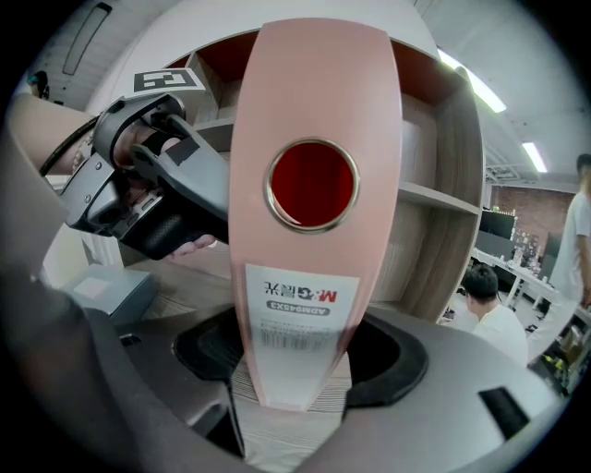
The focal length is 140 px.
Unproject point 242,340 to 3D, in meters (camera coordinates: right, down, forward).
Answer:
(-0.033, 0.063, 0.069)

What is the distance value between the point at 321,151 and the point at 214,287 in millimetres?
393

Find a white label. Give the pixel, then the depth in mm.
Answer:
(300, 314), 56 mm

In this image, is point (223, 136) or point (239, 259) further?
point (223, 136)

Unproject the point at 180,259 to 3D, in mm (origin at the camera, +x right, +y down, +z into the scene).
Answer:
(-380, 75, 377)

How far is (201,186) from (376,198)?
0.292 feet

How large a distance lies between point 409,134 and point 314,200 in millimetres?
382

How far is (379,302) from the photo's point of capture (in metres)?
0.324

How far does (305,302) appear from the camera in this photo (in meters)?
0.054

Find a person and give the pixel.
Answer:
[495,318]

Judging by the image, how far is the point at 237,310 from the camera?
0.205 feet

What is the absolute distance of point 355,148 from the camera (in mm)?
39

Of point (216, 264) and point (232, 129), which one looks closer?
point (232, 129)

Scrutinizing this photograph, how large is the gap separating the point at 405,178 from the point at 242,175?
0.355 metres

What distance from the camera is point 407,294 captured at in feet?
0.962

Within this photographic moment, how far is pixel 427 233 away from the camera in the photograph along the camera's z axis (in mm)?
260

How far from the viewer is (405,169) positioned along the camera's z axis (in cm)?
24.9

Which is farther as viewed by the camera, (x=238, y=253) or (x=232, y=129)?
(x=232, y=129)

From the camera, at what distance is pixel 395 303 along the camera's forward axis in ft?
1.041
